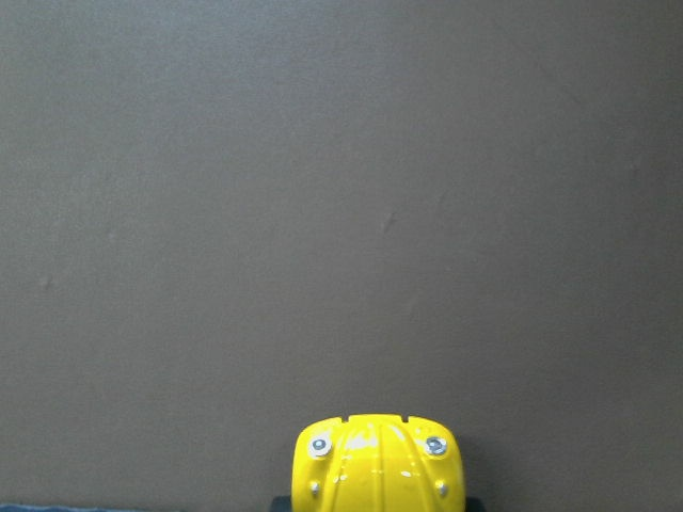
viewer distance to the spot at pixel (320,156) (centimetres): 18.5
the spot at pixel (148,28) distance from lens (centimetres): 19.6
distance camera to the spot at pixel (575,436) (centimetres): 16.6
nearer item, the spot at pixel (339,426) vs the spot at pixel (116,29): spot at pixel (339,426)
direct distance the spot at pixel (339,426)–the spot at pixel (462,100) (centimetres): 12.6
